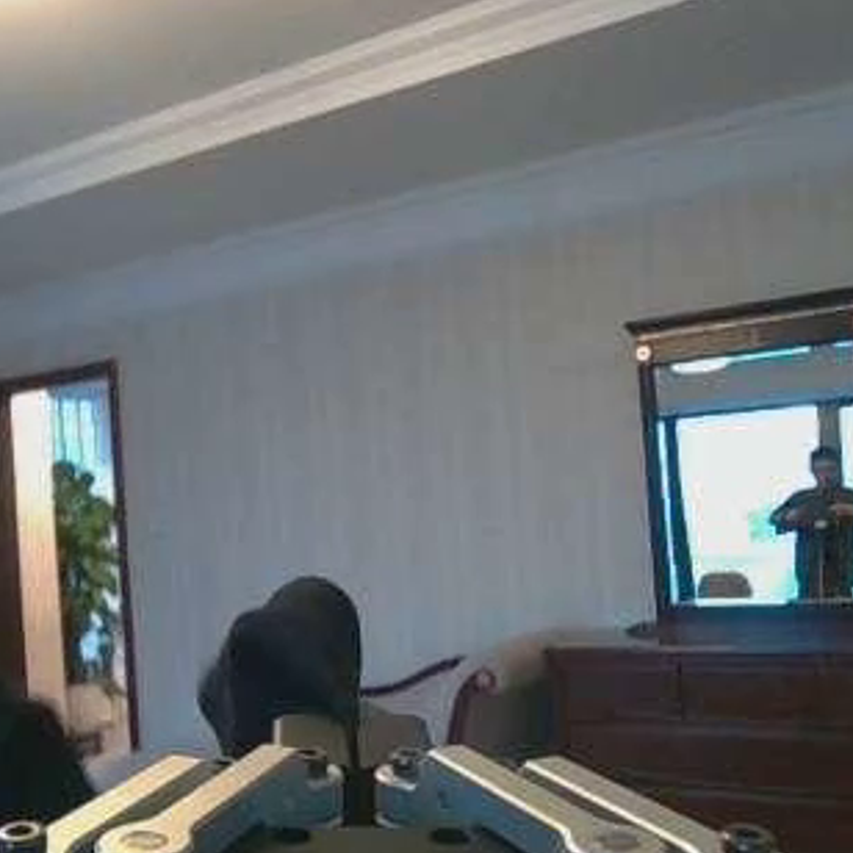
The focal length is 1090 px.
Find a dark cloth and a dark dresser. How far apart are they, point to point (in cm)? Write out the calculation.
Dark cloth: pixel (832, 552), depth ≈ 325.1 cm
Dark dresser: pixel (848, 746), depth ≈ 282.1 cm
Difference across the image ≈ 50.9 cm
Depth difference = 325.1 - 282.1 = 43.0 cm
Distance = √(difference across the image² + depth difference²) = √(50.9² + 43.0²) = 66.6 cm
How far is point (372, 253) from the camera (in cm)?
415.3
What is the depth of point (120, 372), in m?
4.894
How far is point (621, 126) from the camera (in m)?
3.412
